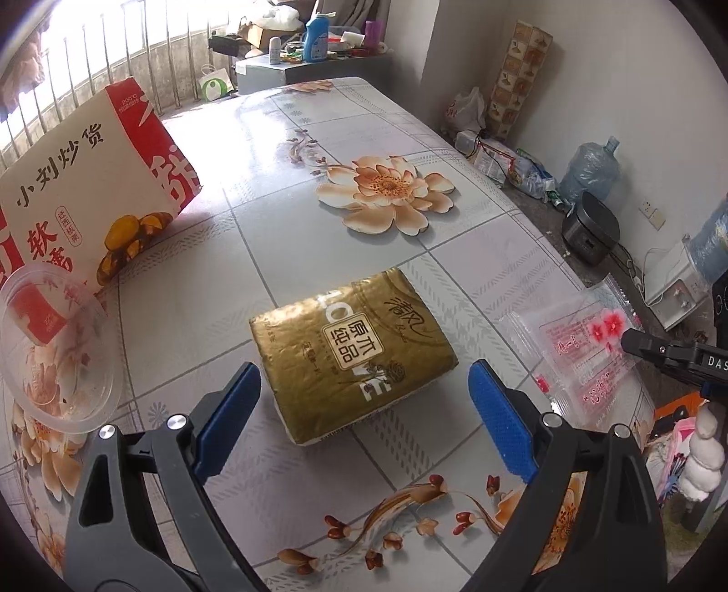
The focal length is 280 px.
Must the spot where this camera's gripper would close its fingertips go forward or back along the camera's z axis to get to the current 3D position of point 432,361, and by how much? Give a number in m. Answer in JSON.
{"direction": "back", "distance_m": 0.023}

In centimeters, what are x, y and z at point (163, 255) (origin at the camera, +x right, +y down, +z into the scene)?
(-13.5, -2.2, 14.9)

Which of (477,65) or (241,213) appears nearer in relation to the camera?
(241,213)

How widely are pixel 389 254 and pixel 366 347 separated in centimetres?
7.8

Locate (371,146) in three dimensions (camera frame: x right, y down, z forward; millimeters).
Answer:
(5, -135, 242)

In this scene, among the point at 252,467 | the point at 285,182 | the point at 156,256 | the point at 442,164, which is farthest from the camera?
the point at 442,164

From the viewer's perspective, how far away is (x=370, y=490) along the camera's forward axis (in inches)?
3.90

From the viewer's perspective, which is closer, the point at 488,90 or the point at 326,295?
the point at 326,295

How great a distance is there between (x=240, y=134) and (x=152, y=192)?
13.9cm

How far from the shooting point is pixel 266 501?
90 millimetres

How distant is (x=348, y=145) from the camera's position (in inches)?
9.40

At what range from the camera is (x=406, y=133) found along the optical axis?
271 millimetres

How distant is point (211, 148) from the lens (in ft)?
0.72

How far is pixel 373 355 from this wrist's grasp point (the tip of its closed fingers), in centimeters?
2.7

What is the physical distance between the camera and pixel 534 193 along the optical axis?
3.591ft

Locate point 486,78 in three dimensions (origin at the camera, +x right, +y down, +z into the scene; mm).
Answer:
(670, -1173, 1123)

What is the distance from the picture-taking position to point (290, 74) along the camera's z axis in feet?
2.20

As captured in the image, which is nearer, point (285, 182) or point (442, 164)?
point (285, 182)

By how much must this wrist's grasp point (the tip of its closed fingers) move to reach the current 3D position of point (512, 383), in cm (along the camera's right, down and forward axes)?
(8.1, 1.7, 0.2)

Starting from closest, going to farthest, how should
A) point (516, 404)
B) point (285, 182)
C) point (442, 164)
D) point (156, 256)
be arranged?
1. point (516, 404)
2. point (156, 256)
3. point (285, 182)
4. point (442, 164)

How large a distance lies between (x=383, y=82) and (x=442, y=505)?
53.65 inches

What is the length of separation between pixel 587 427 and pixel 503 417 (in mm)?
112

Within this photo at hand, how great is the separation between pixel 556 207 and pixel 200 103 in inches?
91.56

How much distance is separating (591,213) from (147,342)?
126.7cm

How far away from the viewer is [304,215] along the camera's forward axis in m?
0.18

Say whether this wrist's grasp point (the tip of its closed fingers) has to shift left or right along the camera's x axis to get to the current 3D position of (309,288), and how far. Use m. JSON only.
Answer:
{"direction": "left", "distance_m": 0.031}

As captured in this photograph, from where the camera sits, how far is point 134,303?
0.420ft
